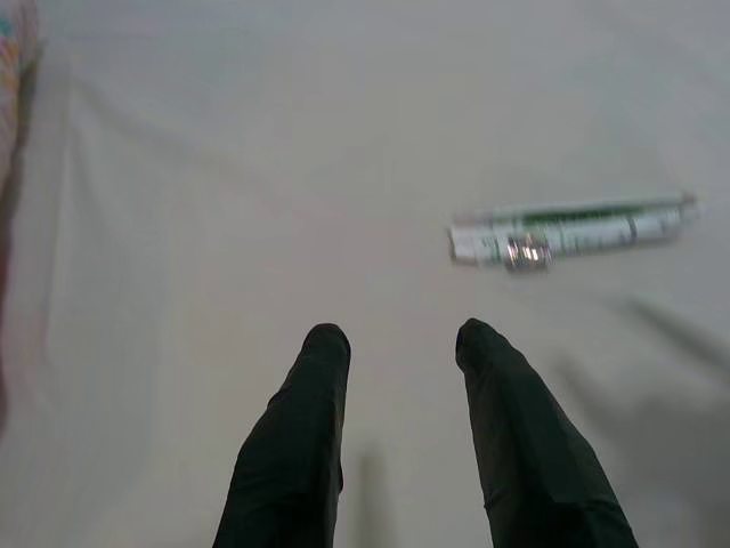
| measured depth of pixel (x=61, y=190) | 14.9 inches |
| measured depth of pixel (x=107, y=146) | 15.9 inches |
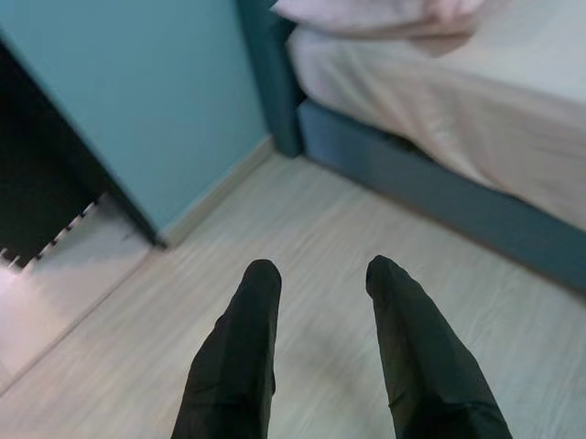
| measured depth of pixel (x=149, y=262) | 39.4 inches |
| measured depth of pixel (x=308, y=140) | 39.9 inches |
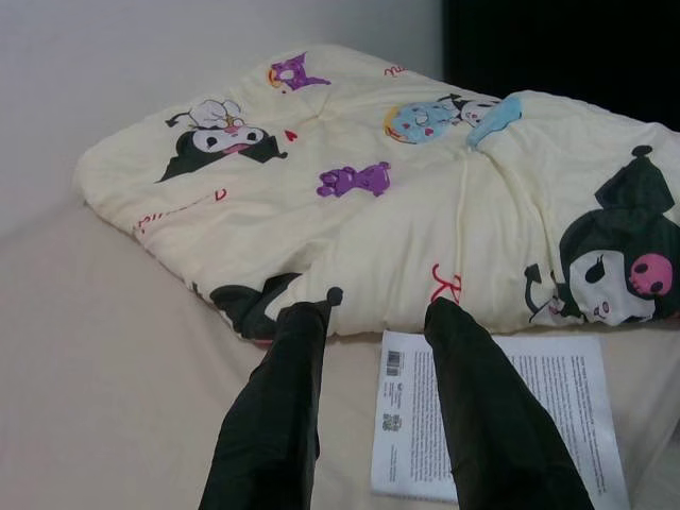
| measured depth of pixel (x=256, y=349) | 18.5 inches |
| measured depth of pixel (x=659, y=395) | 15.1 inches |
